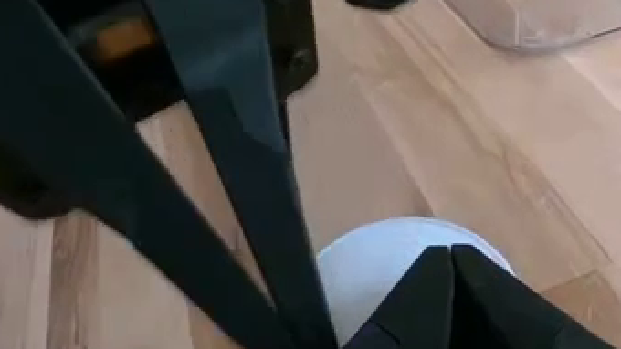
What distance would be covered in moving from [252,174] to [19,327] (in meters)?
0.12

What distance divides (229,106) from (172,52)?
0.01 m

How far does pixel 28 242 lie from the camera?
214 millimetres

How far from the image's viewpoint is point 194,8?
99 millimetres

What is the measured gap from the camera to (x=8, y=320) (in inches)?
7.57

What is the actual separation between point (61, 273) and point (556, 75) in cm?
18.8

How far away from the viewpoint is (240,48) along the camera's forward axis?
0.10 metres

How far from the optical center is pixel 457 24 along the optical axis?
256mm

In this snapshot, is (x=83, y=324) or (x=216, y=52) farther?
(x=83, y=324)

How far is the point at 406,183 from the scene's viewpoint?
198 millimetres

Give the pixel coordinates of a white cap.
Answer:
(388, 264)

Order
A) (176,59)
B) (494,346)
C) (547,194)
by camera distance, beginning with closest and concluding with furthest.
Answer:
(494,346)
(176,59)
(547,194)

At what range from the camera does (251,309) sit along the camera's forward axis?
0.335ft

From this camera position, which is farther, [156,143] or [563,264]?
[156,143]

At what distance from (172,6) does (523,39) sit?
18.4 cm

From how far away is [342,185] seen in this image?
7.98 inches

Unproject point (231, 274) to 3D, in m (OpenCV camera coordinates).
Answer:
(-0.013, 0.017, 0.102)

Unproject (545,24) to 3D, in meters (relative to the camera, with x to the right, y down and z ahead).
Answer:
(0.101, -0.065, 0.244)
